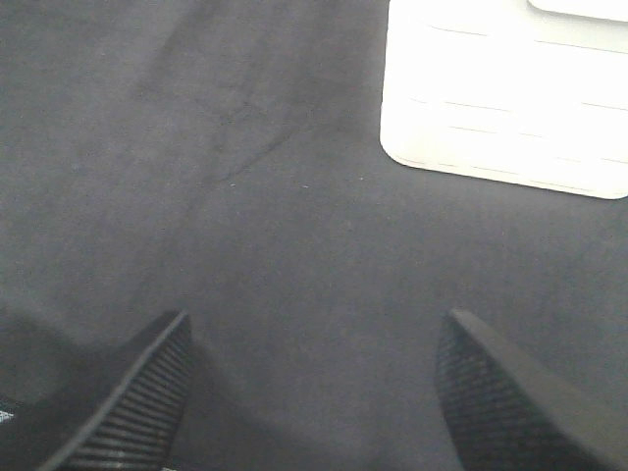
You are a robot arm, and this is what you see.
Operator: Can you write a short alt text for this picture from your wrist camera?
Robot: A robot gripper's ridged fingers above a dark, slightly creased surface with a white, slotted object at the upper right.
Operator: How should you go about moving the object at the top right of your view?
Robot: Grip it gently by an edge or rim and keep it level as you move it.
Operator: Find the depth of the point seen at (500, 109). (Unit: cm)
Robot: 34.0 cm
Operator: Could you tell me how far apart the spot at pixel (326, 26) and the point seen at (500, 109) really are? (Unit: cm)
Robot: 25.8 cm
Operator: Tell me how far into the scene the spot at pixel (367, 398) sits, measured from the camera. (Unit: cm)
Robot: 31.5 cm
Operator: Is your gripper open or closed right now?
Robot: It is open, with a wide gap between the two ridged fingers.
